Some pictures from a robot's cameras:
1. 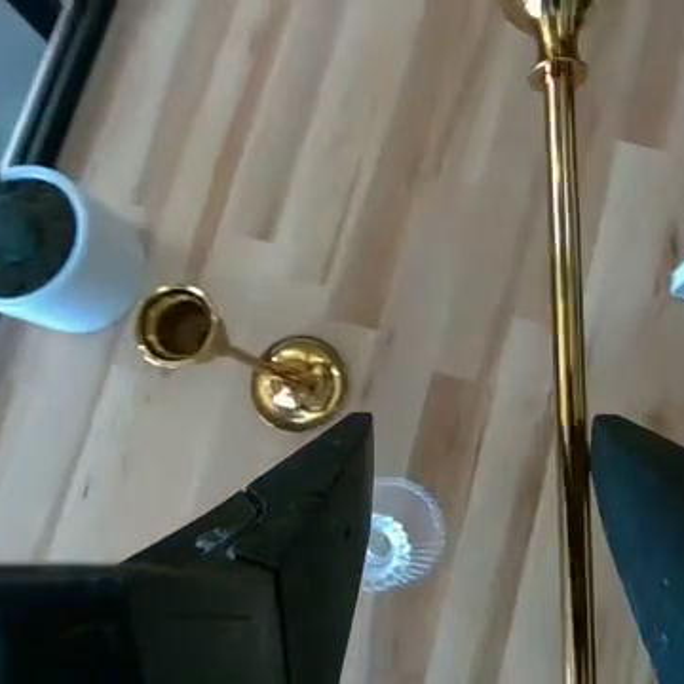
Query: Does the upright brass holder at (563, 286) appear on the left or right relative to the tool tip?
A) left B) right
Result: B
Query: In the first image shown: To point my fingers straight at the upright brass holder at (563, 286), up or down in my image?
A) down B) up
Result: B
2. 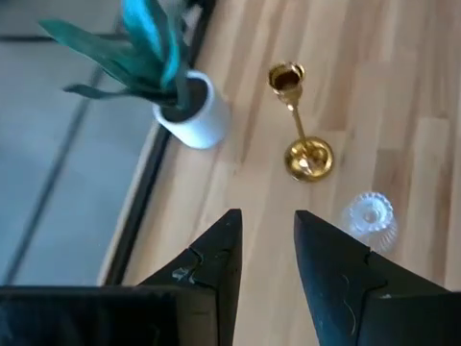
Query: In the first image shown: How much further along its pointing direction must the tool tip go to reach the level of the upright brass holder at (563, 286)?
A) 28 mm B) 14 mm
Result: B
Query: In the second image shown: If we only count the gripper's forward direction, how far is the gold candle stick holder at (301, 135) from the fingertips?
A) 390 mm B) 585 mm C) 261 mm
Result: C
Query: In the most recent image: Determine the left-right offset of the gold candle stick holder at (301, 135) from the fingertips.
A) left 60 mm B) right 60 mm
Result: B
